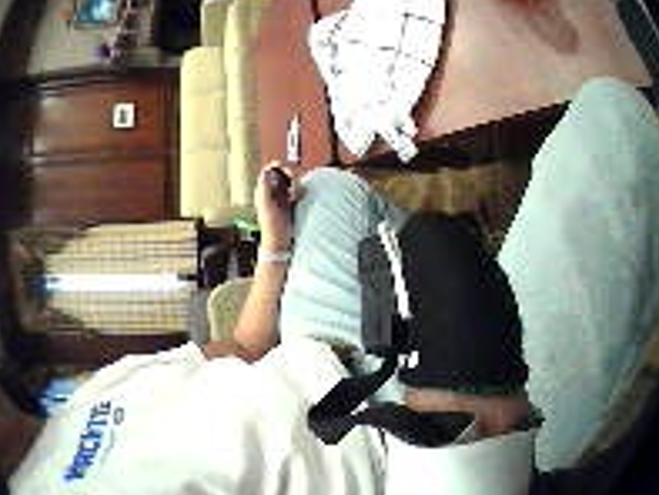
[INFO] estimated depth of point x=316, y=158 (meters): 0.62
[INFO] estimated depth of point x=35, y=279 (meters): 1.80
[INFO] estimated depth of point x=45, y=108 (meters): 1.53
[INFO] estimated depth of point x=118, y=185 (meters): 2.25
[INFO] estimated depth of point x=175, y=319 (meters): 2.80
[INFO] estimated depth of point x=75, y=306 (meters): 2.13
